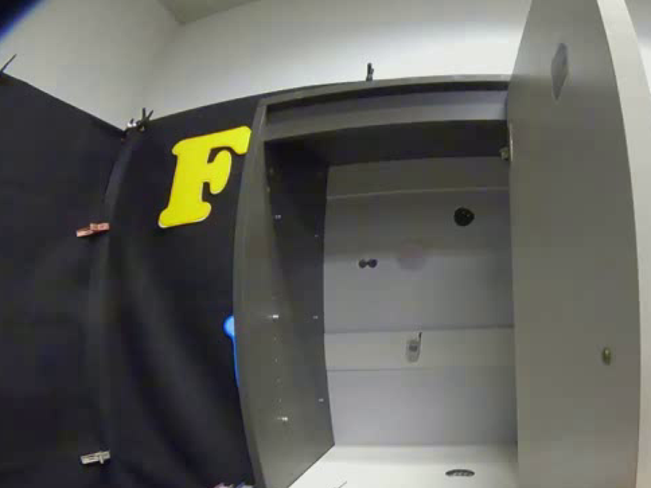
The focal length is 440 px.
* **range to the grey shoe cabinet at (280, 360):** 0.613 metres
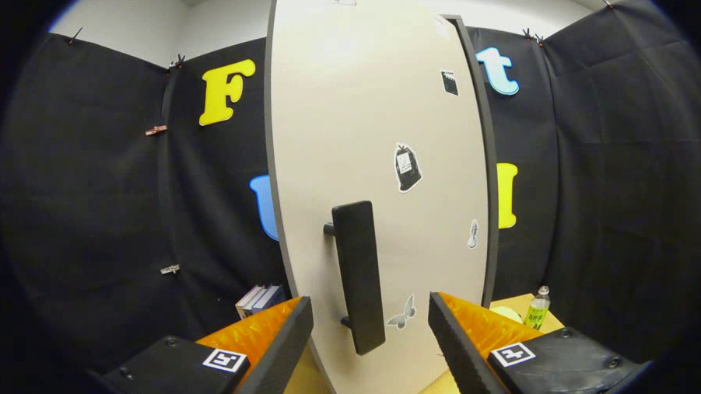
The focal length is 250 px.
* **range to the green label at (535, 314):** 0.484 metres
